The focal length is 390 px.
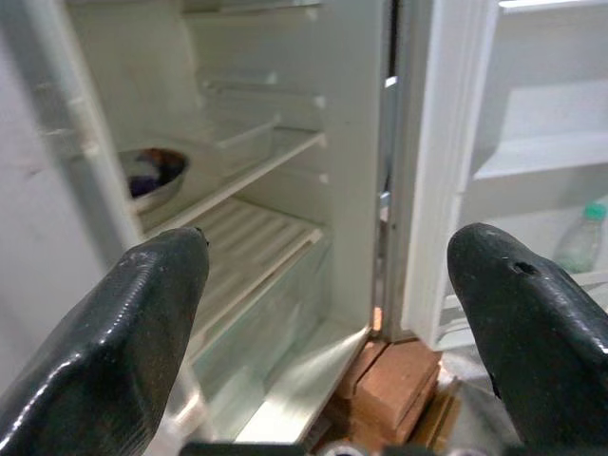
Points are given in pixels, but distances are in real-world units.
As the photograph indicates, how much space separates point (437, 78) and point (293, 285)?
392 mm

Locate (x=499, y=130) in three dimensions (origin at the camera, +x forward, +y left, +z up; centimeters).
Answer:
(58.2, -29.0, 14.8)

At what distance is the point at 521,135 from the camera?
23.21 inches

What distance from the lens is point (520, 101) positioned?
1.836 feet

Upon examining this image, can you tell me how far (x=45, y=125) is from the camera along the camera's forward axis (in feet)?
0.685

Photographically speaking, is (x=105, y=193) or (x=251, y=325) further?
(x=251, y=325)

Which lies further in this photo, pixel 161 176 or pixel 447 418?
pixel 447 418

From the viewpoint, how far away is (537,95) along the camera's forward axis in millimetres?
557

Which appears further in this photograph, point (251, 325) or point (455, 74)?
point (251, 325)

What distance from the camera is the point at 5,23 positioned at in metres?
0.181

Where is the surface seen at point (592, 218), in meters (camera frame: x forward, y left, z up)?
(0.647, -0.480, 0.017)

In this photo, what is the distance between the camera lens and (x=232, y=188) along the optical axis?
485mm

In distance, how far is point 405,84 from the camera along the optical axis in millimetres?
520

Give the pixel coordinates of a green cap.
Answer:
(595, 211)

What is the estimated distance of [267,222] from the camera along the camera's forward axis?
0.706 m

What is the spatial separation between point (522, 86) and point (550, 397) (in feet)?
1.958

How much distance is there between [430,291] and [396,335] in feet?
0.661

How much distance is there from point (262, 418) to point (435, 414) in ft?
1.408
